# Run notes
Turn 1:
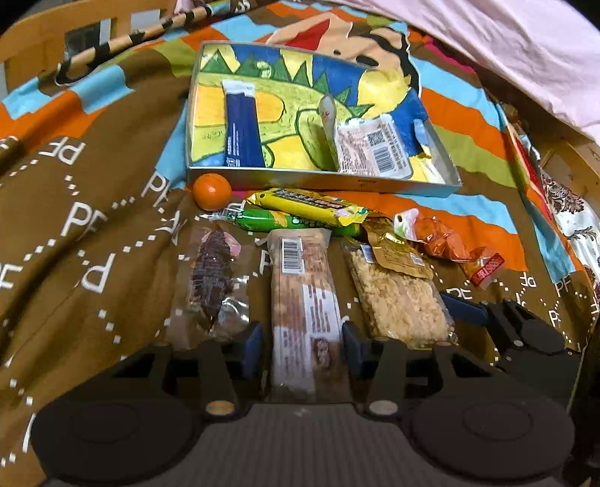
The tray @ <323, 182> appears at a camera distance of 27 centimetres.
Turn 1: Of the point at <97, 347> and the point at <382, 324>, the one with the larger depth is the point at <382, 324>.
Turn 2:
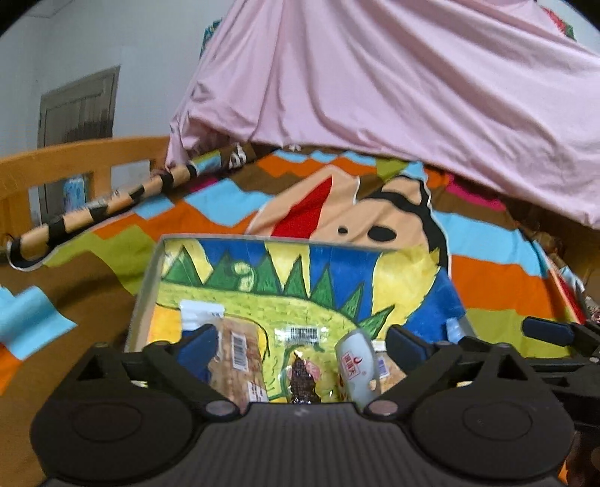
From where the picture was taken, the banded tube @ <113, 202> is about 32 centimetres away.
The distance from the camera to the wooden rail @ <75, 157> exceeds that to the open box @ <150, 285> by 7 centimetres.
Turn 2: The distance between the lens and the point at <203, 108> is 54 centimetres.
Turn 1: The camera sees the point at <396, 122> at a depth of 39 centimetres.
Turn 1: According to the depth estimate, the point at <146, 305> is 14 centimetres from the camera.
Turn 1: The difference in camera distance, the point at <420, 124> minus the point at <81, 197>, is 24 centimetres.
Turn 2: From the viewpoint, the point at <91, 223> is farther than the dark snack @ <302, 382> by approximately 7 centimetres.
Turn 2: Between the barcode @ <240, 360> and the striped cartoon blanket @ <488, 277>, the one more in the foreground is the barcode.
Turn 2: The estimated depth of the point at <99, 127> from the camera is 96 centimetres.
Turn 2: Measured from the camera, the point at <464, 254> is 38 centimetres away.
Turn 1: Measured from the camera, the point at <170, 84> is 24 centimetres away.
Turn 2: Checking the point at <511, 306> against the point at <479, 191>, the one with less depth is the point at <511, 306>.
